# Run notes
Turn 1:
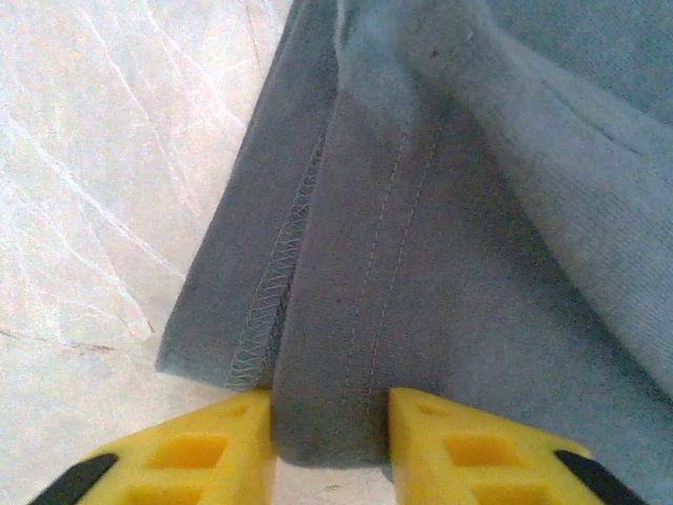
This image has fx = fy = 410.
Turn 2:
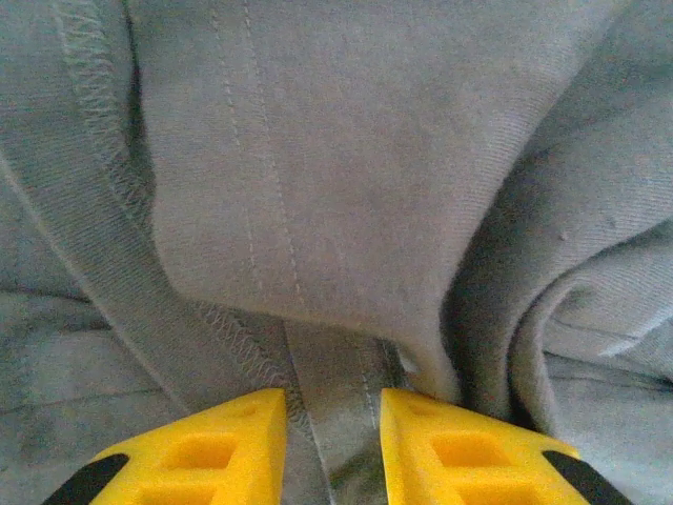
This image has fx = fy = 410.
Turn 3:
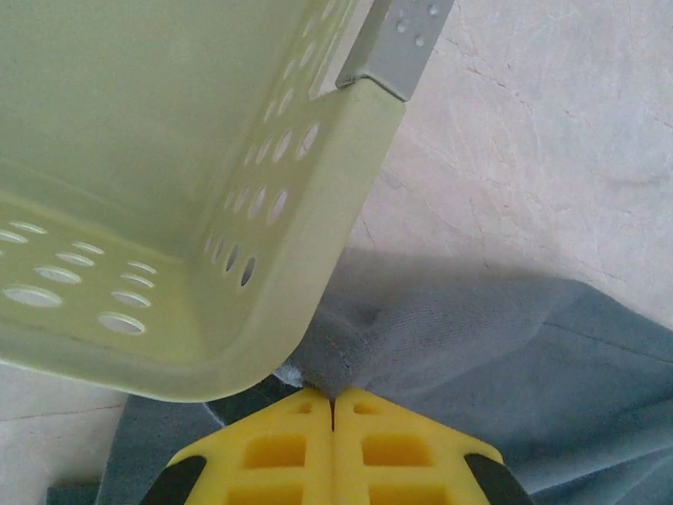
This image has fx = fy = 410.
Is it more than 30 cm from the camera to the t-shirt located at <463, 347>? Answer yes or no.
No
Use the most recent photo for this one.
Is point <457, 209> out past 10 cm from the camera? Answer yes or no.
Yes
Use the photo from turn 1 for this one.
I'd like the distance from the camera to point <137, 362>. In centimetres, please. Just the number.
9.8
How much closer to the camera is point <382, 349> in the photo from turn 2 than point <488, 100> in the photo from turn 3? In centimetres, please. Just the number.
8.7
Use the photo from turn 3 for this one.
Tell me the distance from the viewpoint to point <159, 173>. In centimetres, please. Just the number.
13.7
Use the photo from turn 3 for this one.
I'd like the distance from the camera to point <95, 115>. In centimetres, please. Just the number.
12.8
